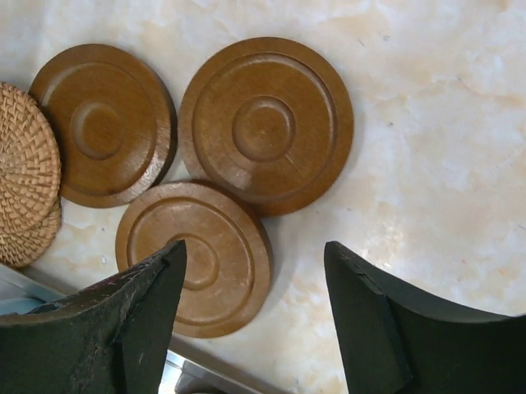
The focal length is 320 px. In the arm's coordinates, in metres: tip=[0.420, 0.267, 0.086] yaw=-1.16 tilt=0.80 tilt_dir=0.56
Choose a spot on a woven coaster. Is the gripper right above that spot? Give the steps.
Woven coaster: at (29, 159)
Where the gripper would land: (271, 221)
Offset right in the picture ≈ -0.167 m
Offset up in the picture ≈ 0.041 m
Picture right, in the arm's axes = (cos(yaw), sin(yaw)) = (cos(-1.16), sin(-1.16)) = (0.399, -0.917)
Picture up, in the arm's axes = (-sin(yaw), cos(yaw)) = (0.917, 0.399)
Move = offset right · picture right + offset up · picture up = -0.167 · (0.399, -0.917) + 0.041 · (0.917, 0.399) = (-0.029, 0.169) m
Goal = tip + move = (0.420, 0.267) + (-0.029, 0.169) = (0.391, 0.436) m
Length of the move = √((-0.029)² + 0.169²) = 0.171 m
Lined up (within 0.02 m)? 0.171 ≥ 0.02, so no
